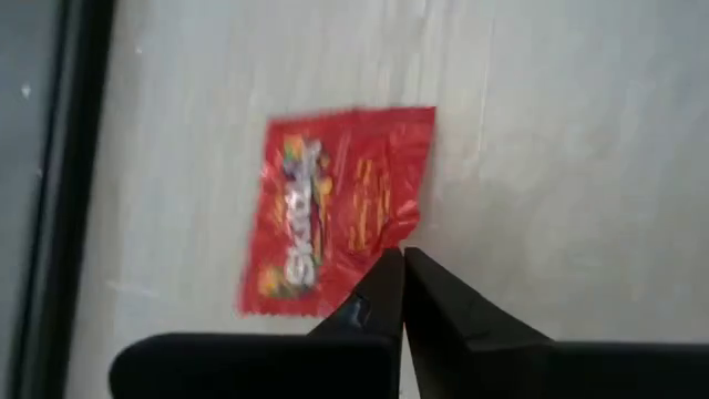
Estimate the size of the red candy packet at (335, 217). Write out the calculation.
Real size ~ 8.3 cm
Opposite edges: (320, 315), (352, 110)
Size in pixels = sqrt((352 - 320)**2 + (315 - 110)**2) = 207 px
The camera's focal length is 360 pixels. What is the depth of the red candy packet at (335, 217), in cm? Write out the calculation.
Depth = focal length * real size / size in pixels = 360 * 8.3 / 207 = 14.4 cm
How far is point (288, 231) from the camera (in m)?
0.148
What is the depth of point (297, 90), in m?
0.158
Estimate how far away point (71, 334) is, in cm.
19.1
